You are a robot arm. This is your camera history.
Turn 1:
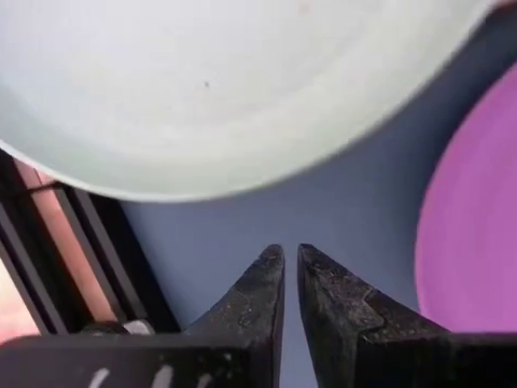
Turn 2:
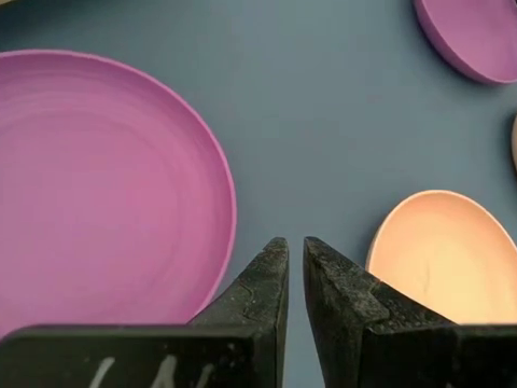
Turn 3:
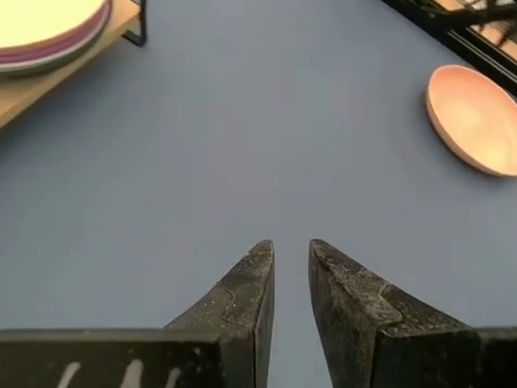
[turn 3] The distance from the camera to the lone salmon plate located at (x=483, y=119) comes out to 53.4 cm.
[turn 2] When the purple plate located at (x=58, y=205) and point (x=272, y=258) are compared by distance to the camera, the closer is point (x=272, y=258).
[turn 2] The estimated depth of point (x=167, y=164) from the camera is 24.1 cm.
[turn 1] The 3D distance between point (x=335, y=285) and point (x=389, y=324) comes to 1.6 cm.
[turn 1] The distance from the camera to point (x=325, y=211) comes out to 16.6 cm.
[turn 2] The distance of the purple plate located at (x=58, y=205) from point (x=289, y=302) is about 16.5 cm.
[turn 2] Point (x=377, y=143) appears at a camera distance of 32.9 cm.
